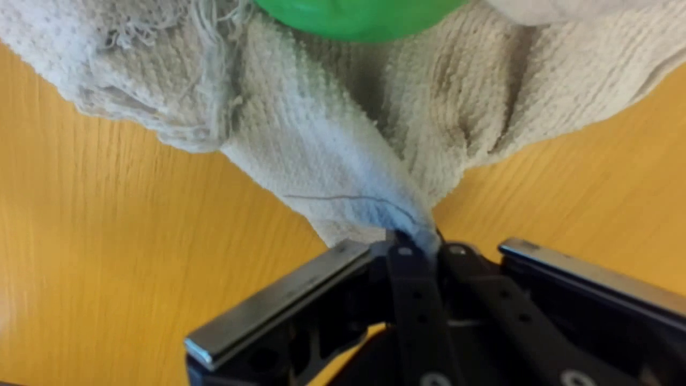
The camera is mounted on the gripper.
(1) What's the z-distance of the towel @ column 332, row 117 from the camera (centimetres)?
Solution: It's about 14.5 cm away.
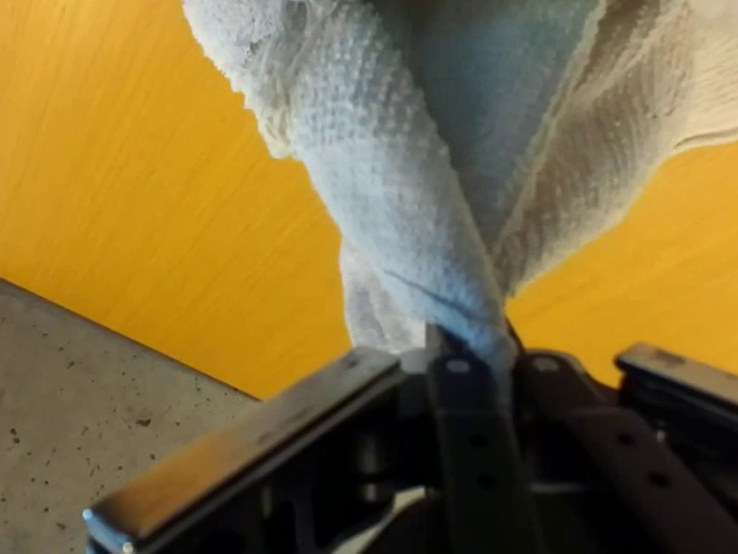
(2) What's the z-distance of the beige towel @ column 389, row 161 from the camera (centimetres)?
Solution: It's about 14.1 cm away.
